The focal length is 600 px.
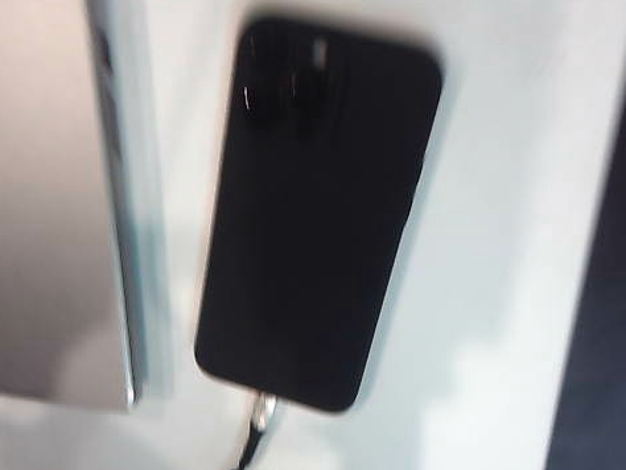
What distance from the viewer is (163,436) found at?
31.2 centimetres

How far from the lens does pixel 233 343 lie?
26.4 centimetres

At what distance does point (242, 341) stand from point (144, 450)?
106 millimetres

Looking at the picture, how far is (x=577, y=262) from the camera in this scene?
0.236 m

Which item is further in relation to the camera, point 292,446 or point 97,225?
point 292,446

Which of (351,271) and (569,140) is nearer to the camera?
(569,140)

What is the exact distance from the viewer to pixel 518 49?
0.703 ft

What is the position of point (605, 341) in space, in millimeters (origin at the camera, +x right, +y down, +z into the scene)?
(121, 44, 250)

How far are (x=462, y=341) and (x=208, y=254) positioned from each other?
119 mm

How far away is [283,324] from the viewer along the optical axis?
0.259 m

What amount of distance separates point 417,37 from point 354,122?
37 mm

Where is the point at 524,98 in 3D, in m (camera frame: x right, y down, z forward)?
(0.076, -0.049, 0.220)

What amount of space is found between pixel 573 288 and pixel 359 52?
125mm

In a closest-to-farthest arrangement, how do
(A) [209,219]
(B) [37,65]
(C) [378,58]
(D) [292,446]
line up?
1. (C) [378,58]
2. (B) [37,65]
3. (A) [209,219]
4. (D) [292,446]

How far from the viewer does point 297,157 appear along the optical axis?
9.16 inches

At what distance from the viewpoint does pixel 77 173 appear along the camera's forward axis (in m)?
0.250

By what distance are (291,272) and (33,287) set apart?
12.3cm

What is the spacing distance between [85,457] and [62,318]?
9.9 centimetres

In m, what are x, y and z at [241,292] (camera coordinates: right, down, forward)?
(-0.031, 0.025, 0.255)

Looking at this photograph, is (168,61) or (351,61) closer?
(351,61)

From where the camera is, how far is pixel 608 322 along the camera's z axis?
24.7 cm

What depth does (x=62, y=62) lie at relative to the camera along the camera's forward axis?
0.768 feet

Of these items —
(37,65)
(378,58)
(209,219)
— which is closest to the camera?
(378,58)
